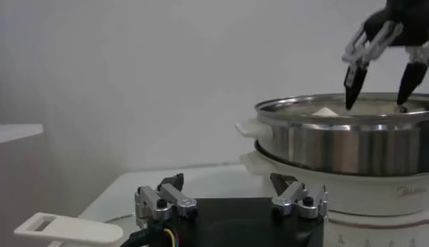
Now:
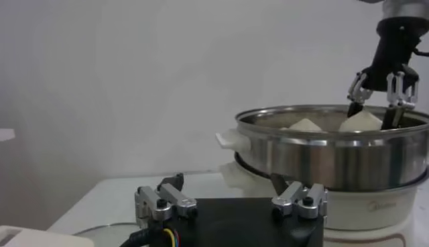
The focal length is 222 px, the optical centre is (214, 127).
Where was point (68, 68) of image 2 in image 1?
[88, 66]
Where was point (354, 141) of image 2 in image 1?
[380, 125]
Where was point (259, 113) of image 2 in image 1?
[278, 103]
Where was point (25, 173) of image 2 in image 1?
[52, 168]
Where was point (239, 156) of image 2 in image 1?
[260, 145]
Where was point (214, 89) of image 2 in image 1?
[230, 82]
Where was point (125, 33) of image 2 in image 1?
[141, 29]
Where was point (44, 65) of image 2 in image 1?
[66, 64]
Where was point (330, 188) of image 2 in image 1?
[354, 174]
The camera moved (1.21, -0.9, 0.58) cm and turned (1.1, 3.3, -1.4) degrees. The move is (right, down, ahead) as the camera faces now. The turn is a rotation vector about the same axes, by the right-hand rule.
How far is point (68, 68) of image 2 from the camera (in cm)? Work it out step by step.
In image 1: (88, 66)
Lens distortion: small
Corrected for the turn = (88, 66) rotated by (-1.1, -3.3, 1.4) degrees = (73, 65)
Parallax in x = 73 - 68 = 5 px, too small to triangulate
Estimated depth ≈ 65.1 cm
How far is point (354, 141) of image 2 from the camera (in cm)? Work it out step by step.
In image 1: (380, 125)
Lens distortion: small
Corrected for the turn = (380, 125) rotated by (-1.1, -3.3, 1.4) degrees = (361, 133)
Parallax in y = 133 - 141 = -8 px, too small to triangulate
Estimated depth ≈ 25.5 cm
